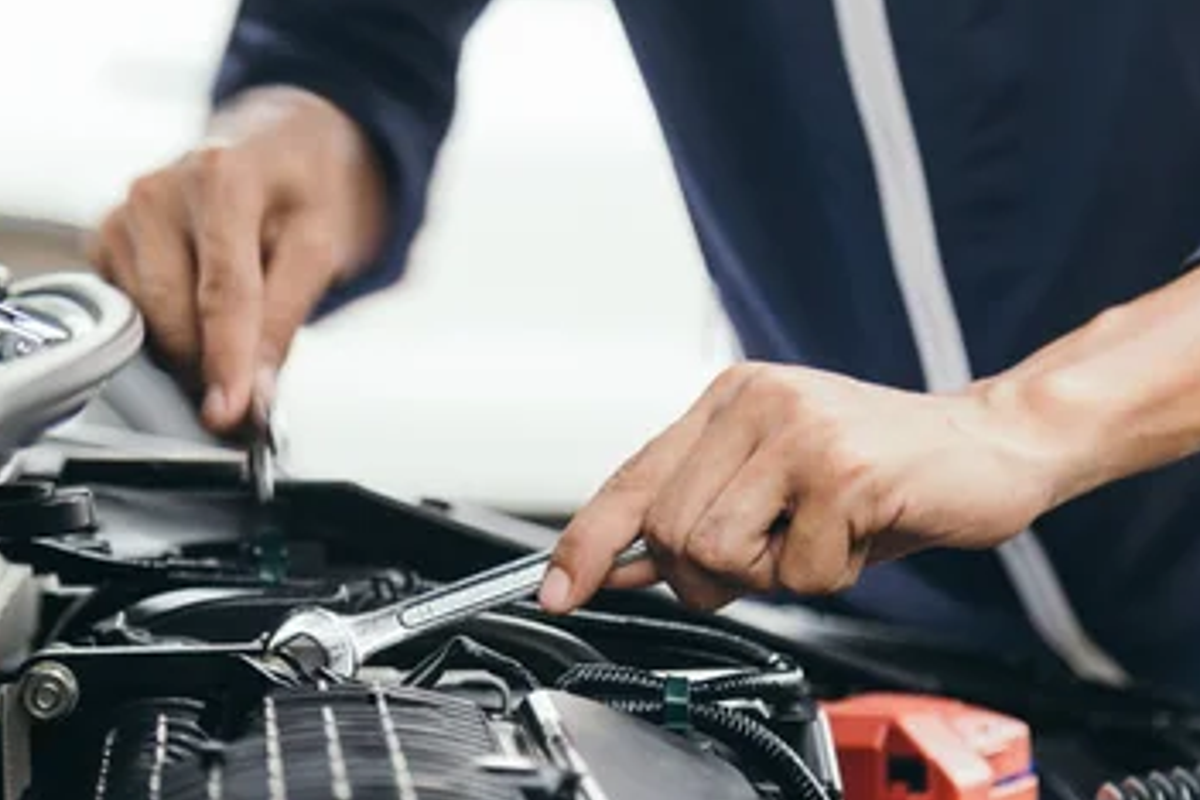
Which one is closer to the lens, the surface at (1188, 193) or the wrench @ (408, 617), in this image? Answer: the wrench @ (408, 617)
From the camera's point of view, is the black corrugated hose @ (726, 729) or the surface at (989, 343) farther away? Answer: the surface at (989, 343)
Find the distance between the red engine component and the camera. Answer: 1.68 meters
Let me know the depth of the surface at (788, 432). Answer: 1.57 meters
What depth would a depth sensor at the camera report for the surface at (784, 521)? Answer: 1.59 meters
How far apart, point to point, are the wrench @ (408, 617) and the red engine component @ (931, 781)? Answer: 0.24 meters
